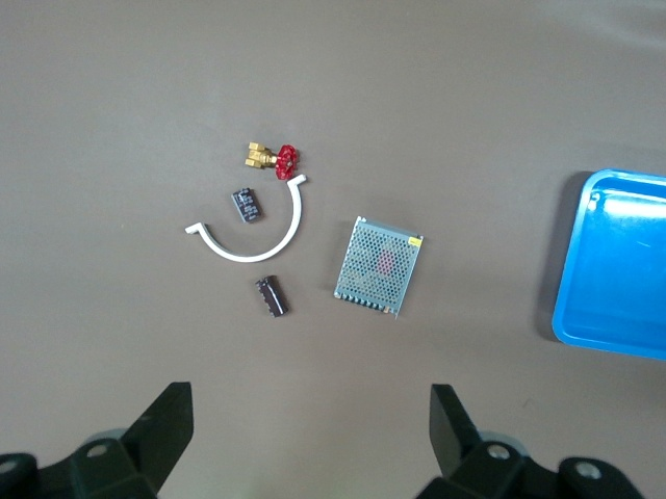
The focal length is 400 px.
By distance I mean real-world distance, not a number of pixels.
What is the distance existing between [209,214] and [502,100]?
475mm

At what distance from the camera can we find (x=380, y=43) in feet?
1.94

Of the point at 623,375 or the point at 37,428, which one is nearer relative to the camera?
the point at 623,375

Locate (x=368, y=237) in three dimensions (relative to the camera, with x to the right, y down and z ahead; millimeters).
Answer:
(47, -24, 586)

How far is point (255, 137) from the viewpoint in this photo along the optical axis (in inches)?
24.17

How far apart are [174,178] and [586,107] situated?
24.83 inches

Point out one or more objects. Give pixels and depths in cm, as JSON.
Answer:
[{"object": "electrolytic capacitor", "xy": [272, 295], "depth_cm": 62.0}]

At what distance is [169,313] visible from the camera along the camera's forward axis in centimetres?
65.0

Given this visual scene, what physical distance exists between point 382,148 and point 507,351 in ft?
1.23

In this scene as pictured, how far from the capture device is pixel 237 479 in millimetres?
679

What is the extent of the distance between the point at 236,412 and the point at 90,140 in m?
0.49

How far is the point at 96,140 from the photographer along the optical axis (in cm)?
62.3

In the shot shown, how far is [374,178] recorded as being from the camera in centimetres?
61.4

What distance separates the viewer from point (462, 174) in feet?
2.00

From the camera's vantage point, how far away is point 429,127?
0.60 m

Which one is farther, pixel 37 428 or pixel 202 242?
pixel 37 428

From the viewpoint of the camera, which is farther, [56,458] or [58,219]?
[56,458]

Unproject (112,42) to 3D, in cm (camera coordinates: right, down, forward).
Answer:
(-33.8, -32.1, 60.5)
